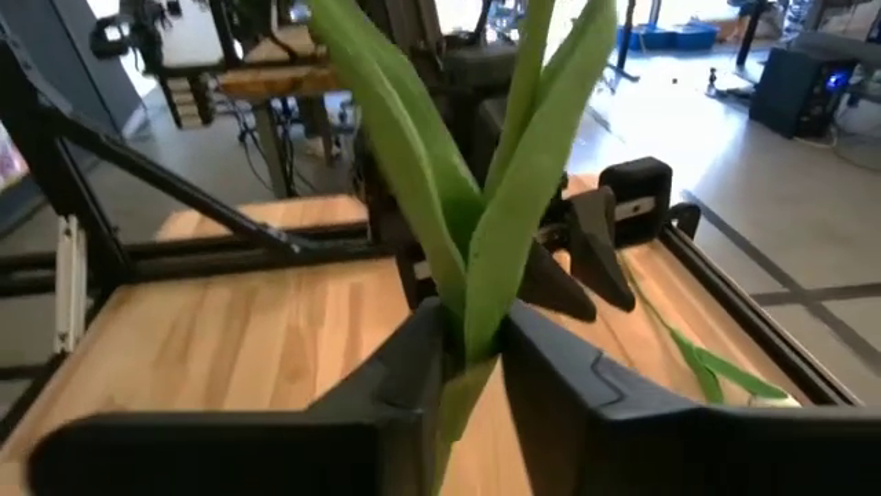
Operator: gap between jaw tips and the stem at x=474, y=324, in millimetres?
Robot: 11 millimetres
